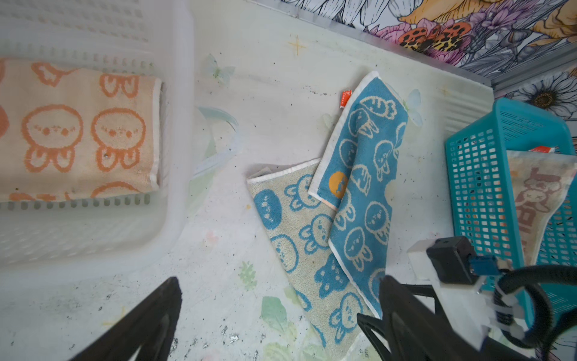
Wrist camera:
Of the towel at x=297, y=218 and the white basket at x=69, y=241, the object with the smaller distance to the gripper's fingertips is the towel.
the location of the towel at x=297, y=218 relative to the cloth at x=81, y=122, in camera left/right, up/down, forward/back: 234 millimeters to the right, 113 millimeters down and 91 millimeters forward
